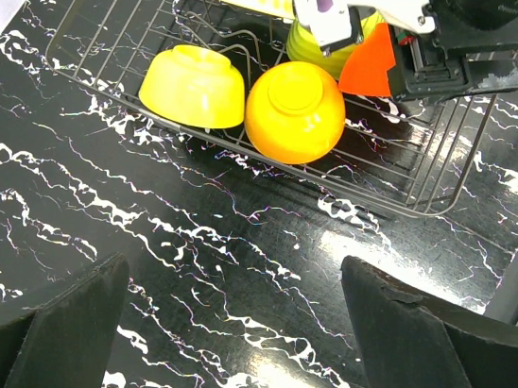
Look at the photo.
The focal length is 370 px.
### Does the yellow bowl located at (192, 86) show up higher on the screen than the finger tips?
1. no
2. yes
2. yes

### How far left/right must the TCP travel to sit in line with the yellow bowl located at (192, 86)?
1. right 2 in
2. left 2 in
2. left 2 in

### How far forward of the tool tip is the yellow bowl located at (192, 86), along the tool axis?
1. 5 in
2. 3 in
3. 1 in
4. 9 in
4. 9 in

